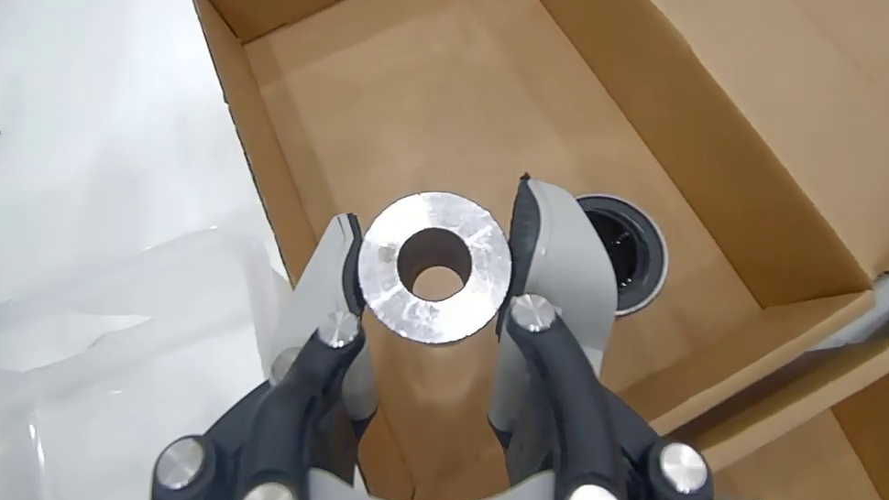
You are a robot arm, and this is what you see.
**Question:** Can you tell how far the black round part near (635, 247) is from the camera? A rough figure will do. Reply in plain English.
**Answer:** It's about 0.18m away.

